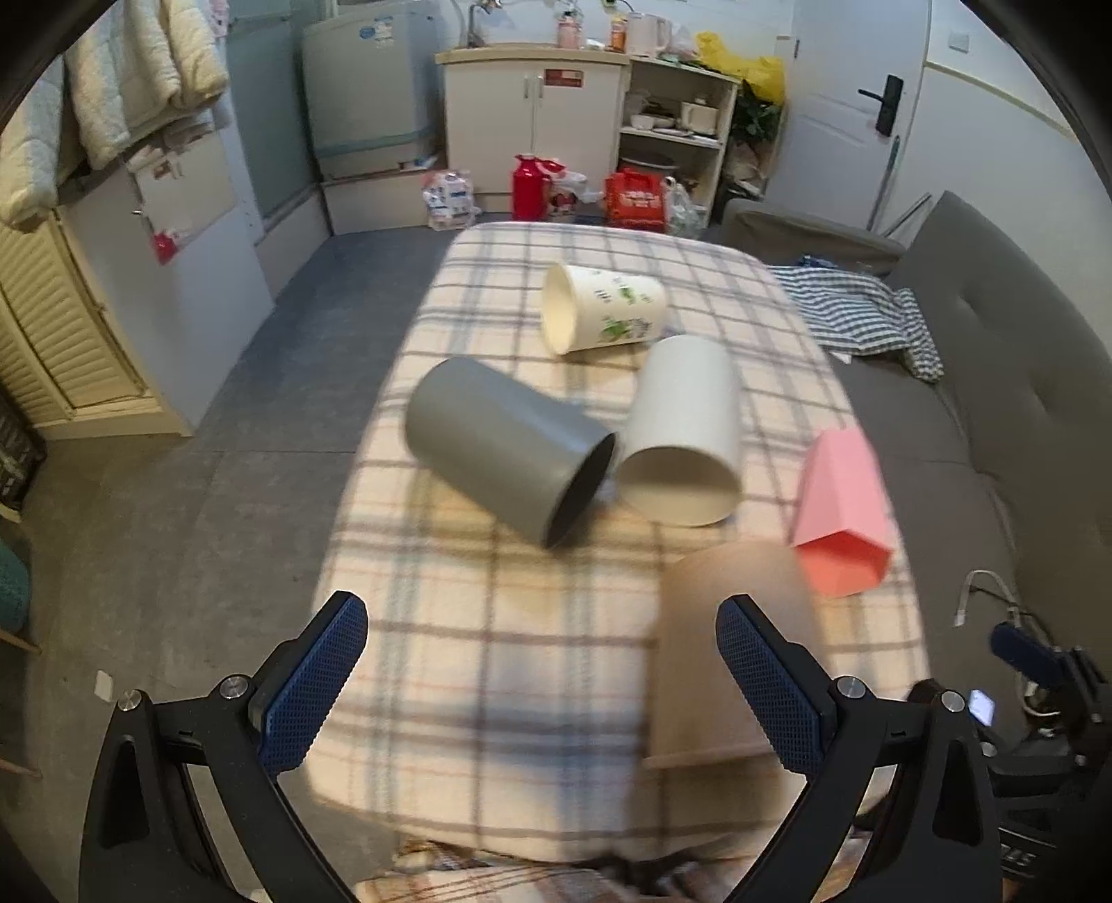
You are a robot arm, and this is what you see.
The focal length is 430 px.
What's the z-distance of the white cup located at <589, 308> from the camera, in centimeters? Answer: 27.7 cm
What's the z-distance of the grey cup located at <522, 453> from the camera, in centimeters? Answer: 19.1 cm
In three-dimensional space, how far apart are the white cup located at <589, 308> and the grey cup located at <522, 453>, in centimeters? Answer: 14.1 cm
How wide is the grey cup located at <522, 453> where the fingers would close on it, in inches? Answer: 2.4 in
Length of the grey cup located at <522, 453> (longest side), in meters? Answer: 0.113 m
